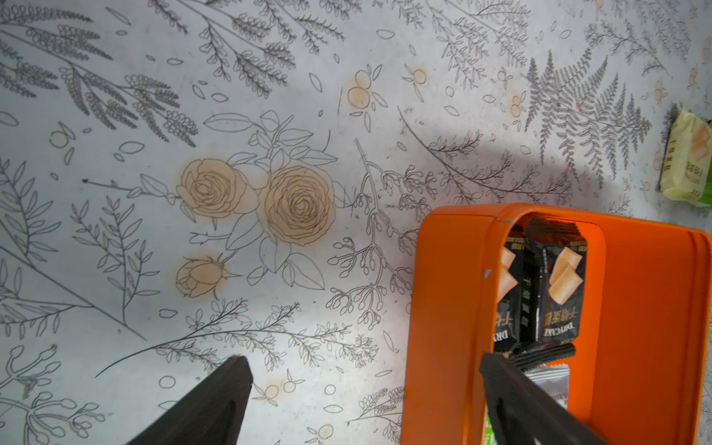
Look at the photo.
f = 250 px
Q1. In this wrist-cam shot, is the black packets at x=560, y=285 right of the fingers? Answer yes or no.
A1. yes

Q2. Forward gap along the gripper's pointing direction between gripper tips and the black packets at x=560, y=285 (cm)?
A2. 5.5 cm

